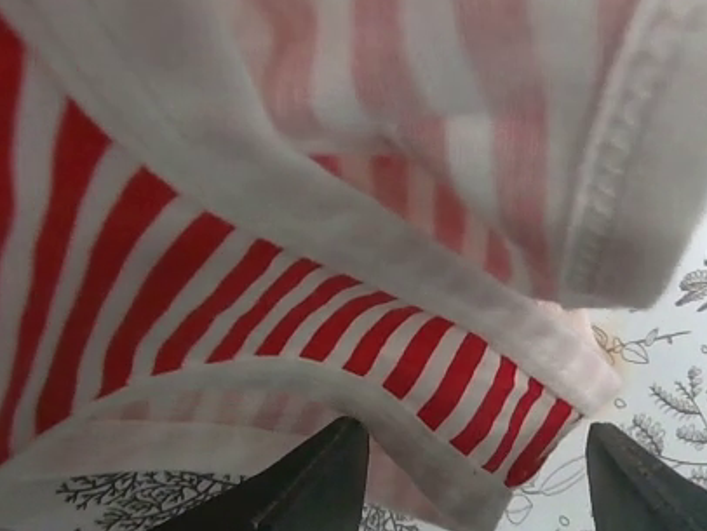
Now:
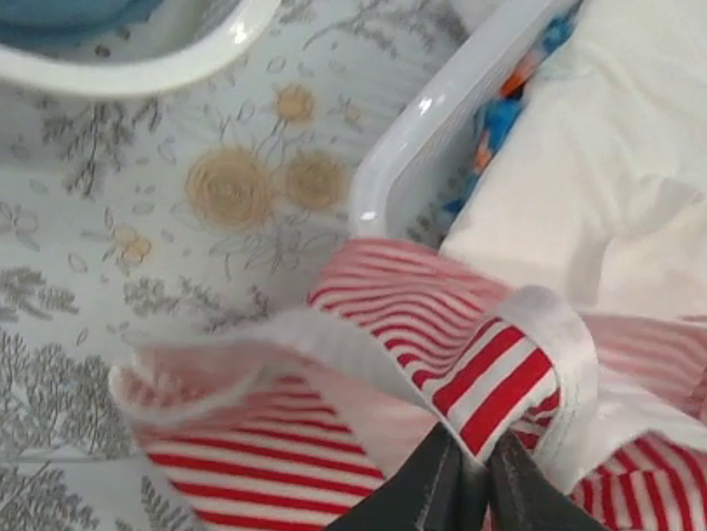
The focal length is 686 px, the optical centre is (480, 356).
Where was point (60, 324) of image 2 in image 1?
out of view
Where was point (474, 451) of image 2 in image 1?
moved
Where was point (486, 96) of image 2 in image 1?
out of view
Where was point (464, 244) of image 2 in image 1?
out of view
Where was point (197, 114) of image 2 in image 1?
out of view
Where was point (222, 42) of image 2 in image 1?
out of view
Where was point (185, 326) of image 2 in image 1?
out of view
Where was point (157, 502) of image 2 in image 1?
out of view
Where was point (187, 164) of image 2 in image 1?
out of view
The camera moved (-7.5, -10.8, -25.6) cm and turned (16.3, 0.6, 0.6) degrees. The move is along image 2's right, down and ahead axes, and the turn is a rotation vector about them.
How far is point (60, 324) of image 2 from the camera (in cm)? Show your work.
Same point in image 1: out of view, so can't triangulate
Depth by eye: about 28.9 cm
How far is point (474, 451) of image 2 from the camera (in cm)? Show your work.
Same point in image 1: it moved, so can't triangulate
Depth by eye: about 12.6 cm
